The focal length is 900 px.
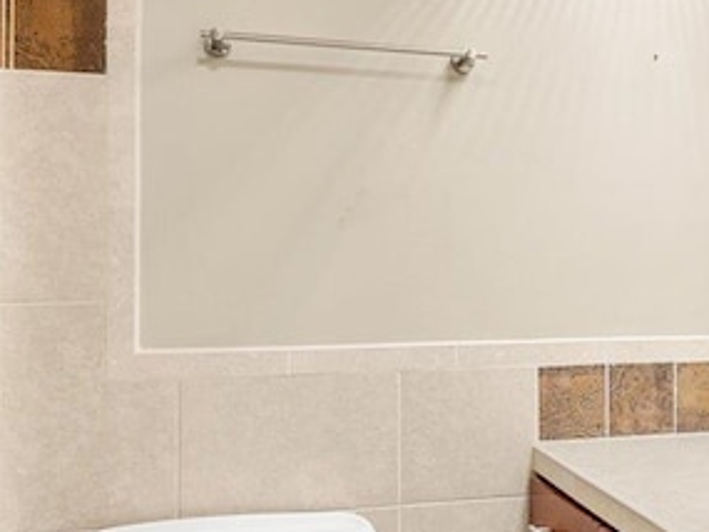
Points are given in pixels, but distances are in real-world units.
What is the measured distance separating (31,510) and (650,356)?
118 cm

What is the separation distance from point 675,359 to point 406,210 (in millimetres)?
639

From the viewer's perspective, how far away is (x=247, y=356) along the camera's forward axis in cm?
170

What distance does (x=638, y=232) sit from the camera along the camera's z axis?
1824mm

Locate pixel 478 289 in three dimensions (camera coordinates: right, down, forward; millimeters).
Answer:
(248, 47, 1772)

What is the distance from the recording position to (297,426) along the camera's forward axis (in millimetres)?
1705

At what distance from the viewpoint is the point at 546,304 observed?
5.87 ft

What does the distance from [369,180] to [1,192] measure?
0.62 m

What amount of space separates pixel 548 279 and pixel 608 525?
57cm

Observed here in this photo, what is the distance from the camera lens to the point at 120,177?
5.54 feet

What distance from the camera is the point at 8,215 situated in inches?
65.8

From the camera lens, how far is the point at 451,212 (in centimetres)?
177

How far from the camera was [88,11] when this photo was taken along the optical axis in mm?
1698

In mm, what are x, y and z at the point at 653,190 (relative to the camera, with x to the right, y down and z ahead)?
(627, -161, 1831)

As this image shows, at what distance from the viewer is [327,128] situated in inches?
68.6

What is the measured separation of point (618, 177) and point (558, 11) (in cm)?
36

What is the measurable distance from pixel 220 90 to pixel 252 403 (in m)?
0.57

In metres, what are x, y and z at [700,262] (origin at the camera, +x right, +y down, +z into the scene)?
(0.74, -0.01, 1.84)
